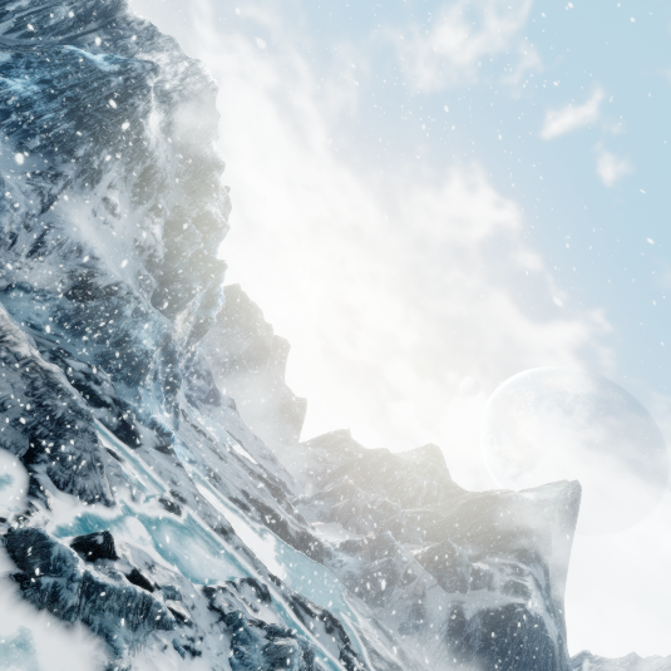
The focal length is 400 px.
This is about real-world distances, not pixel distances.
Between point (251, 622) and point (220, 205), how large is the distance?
4886cm

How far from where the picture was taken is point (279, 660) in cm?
1132

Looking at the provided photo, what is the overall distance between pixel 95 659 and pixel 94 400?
13963 mm

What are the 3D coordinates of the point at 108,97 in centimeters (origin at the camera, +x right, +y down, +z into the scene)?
(-1769, -1872, 3238)

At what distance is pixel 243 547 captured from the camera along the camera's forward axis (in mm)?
19961

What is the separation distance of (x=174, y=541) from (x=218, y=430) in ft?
159

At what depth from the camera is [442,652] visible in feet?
116

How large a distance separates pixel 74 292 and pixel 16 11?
26959 millimetres

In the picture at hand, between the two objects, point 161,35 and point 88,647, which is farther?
point 161,35

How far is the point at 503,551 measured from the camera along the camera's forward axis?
53.4 meters

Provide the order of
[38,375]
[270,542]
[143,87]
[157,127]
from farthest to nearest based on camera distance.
[157,127], [143,87], [270,542], [38,375]

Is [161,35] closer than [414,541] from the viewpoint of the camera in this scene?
Yes

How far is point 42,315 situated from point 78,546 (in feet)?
59.4

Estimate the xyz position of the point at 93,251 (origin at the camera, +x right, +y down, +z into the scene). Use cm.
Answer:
(-1731, -609, 3000)

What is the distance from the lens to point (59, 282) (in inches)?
998

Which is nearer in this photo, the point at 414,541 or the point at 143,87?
the point at 143,87

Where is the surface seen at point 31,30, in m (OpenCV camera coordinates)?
(-25.23, -25.51, 34.83)

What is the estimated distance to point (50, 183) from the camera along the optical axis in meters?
26.3

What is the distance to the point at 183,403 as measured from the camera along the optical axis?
142ft

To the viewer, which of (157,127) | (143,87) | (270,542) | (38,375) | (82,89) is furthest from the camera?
(157,127)

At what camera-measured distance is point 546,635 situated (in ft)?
128

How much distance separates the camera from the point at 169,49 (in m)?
45.1

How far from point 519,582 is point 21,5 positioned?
7415 cm
